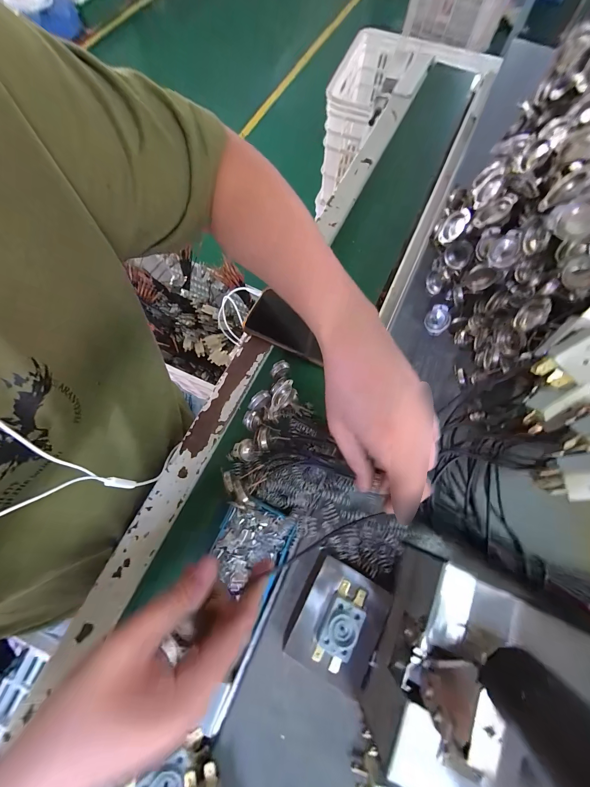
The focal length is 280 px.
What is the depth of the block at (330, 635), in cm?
24.3
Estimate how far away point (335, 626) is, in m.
0.221
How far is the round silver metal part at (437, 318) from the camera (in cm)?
33.8
